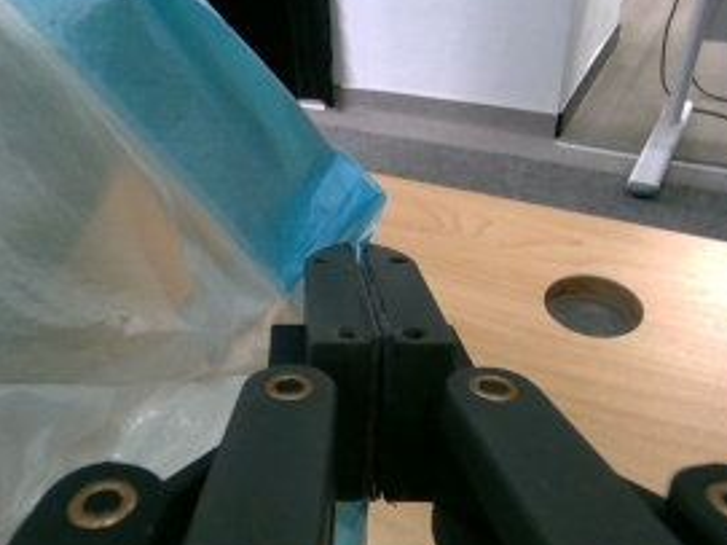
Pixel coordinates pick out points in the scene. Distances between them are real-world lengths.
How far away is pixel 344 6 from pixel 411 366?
1801 mm

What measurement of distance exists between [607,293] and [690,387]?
70 mm

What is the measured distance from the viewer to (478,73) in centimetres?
166.3

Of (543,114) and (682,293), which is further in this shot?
(543,114)

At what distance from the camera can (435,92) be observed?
5.737ft

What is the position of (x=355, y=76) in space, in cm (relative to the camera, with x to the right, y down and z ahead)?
(-2.9, -61.4, 182.0)

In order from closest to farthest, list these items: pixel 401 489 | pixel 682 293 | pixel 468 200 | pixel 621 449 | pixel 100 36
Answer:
pixel 401 489, pixel 100 36, pixel 621 449, pixel 682 293, pixel 468 200

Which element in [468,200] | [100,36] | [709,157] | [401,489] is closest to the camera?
[401,489]

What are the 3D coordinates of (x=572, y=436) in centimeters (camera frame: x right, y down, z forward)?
(2.2, 1.7, 6.4)

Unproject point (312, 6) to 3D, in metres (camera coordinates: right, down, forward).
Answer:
(-0.151, -0.775, 1.676)

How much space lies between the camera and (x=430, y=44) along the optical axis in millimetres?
1666

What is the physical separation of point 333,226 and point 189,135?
1.82 inches

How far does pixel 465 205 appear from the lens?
415 mm

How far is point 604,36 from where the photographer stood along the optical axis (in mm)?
1938

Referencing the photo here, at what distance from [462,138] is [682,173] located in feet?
1.848

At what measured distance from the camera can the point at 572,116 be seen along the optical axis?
68.86 inches

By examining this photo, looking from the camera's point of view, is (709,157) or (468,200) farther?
(709,157)

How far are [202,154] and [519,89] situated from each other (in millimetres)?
1638

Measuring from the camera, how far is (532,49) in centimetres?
157.3

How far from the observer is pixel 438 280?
0.355 m

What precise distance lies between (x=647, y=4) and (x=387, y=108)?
1.334 metres

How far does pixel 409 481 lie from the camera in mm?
82
